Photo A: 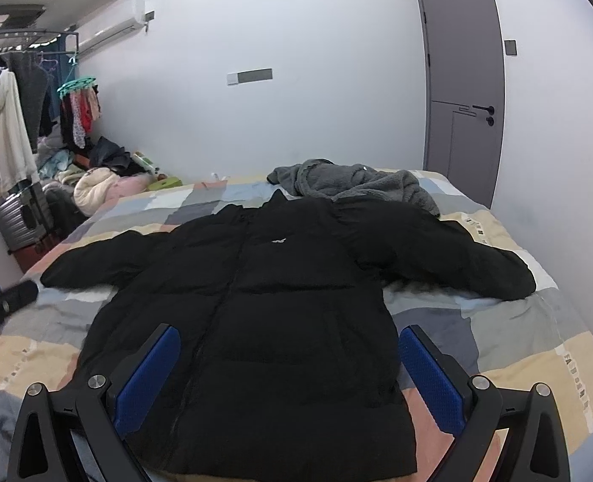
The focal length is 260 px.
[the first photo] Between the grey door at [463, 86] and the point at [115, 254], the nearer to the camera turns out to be the point at [115, 254].
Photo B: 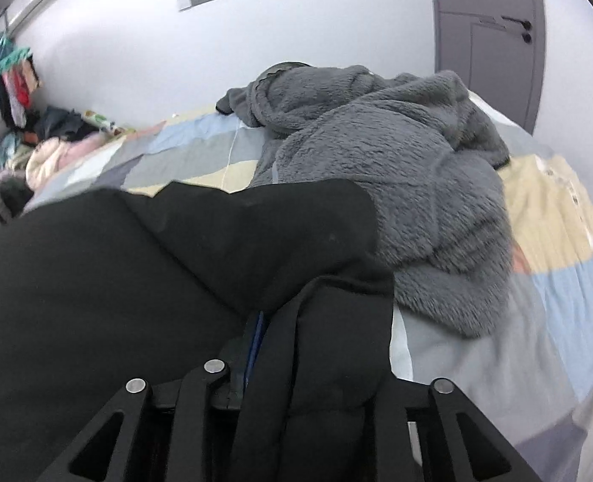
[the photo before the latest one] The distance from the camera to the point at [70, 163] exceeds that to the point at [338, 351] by 112 cm.
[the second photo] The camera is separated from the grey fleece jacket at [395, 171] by 20 cm.
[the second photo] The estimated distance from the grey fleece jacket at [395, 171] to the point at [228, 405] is 20 cm.
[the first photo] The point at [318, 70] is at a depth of 162 cm.
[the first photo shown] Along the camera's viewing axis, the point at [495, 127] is 101 cm out.
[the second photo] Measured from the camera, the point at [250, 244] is 10 cm away.
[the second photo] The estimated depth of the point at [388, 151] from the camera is 21 cm.
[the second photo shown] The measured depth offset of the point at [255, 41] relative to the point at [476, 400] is 105 cm.
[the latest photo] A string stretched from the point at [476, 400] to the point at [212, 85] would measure 177 cm.
